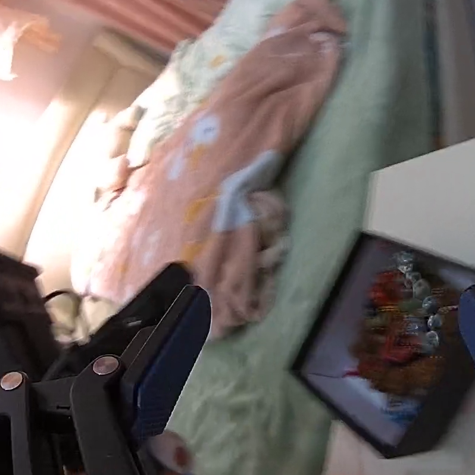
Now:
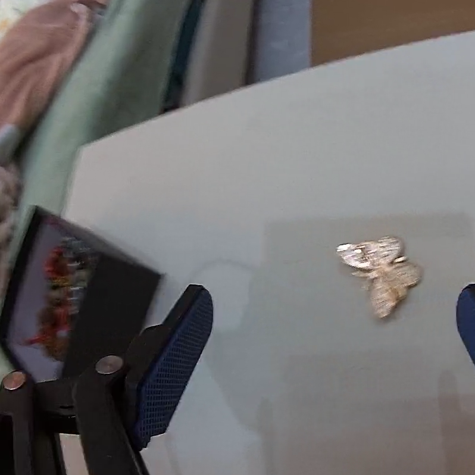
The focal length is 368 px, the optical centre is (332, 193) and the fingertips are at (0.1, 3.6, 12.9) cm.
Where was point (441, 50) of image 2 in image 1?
out of view
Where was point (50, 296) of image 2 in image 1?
[367, 323]
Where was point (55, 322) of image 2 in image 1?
[378, 351]
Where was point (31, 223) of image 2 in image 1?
[355, 244]
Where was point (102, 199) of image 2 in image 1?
[410, 224]
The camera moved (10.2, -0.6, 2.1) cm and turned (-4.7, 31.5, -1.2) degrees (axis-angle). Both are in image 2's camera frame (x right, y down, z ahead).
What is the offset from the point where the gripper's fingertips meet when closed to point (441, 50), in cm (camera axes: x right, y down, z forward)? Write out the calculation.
Same point in image 1: out of view, so can't triangulate
Depth ≈ 21.9 cm
Right of the camera ≈ 7.1 cm
Down from the camera ≈ -9.2 cm
Offset = (right, down, depth) - fingertips = (7.1, -9.2, 21.9) - (0.1, 3.6, 12.9) = (7.0, -12.8, 9.0) cm
Would closing now pinch that exact spot? no
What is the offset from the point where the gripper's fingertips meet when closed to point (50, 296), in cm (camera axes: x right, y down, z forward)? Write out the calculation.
Same point in image 1: (367, 323)
Lens distortion: too large to triangulate
Depth ≈ 21.2 cm
Right of the camera ≈ -21.7 cm
Down from the camera ≈ 8.0 cm
Offset = (right, down, depth) - fingertips = (-21.7, 8.0, 21.2) - (0.1, 3.6, 12.9) = (-21.8, 4.4, 8.3) cm
Would closing now pinch that exact spot? no
